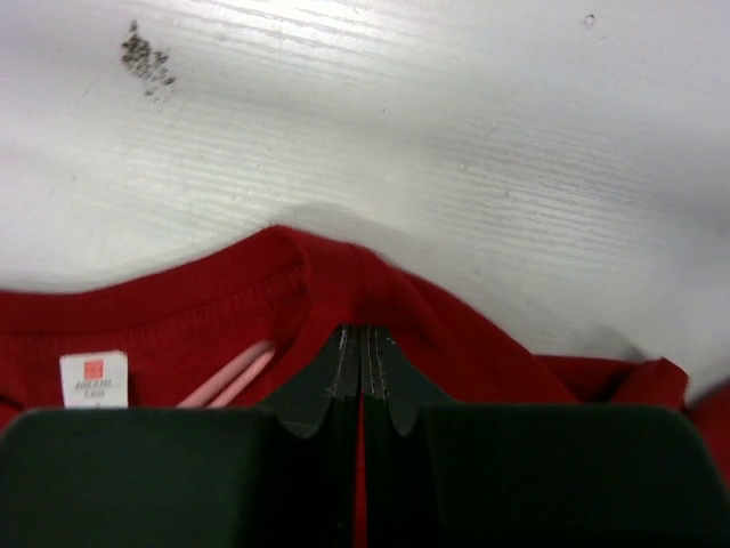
The t-shirt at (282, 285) on the left side of the tool?
[A] Yes
[B] No
Answer: [A]
